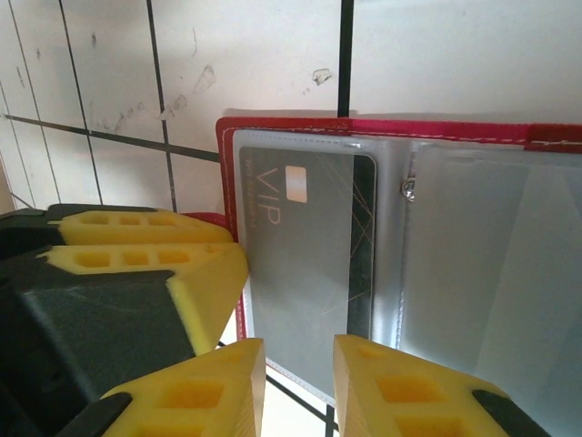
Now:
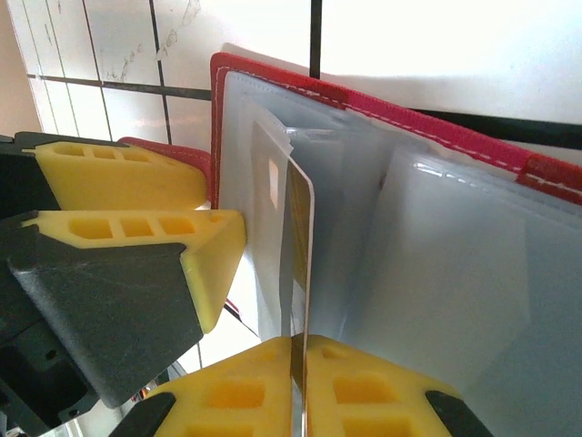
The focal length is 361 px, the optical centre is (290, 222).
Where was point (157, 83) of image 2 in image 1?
[160, 140]
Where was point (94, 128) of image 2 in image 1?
[75, 174]
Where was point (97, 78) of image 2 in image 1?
[84, 127]
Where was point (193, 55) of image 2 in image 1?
[204, 120]
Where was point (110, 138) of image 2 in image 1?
[96, 185]
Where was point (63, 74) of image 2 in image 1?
[38, 117]
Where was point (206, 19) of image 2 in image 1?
[222, 91]
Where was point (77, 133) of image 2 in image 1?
[53, 176]
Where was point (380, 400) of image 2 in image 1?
on the gripper
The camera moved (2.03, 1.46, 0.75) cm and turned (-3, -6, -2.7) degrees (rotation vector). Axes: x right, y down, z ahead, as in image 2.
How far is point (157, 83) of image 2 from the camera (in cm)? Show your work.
Same point in image 1: (160, 140)
Lens distortion: small
Corrected for the turn = (160, 140) rotated by (3, 6, 2.7) degrees = (204, 118)
Disparity in x = 204 − 157 = 47 px
Pixels from centre = 204 − 290 = -86 px
Depth = (focal length × move right − pixels from centre × move ahead) / disparity = (361 × 2.03 − (-86) × 0.75) / 47 = (732.83 − (-64.5)) / 47 = 797.33 / 47 = 17.0 cm
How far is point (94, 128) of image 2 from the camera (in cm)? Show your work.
Same point in image 1: (75, 174)
Lens distortion: small
Corrected for the turn = (75, 174) rotated by (3, 6, 2.7) degrees = (125, 149)
Disparity in x = 125 − 94 = 31 px
Pixels from centre = 125 − 290 = -165 px
Depth = (focal length × move right − pixels from centre × move ahead) / disparity = (361 × 2.03 − (-165) × 0.75) / 31 = (732.83 − (-123.75)) / 31 = 856.58 / 31 = 27.6 cm
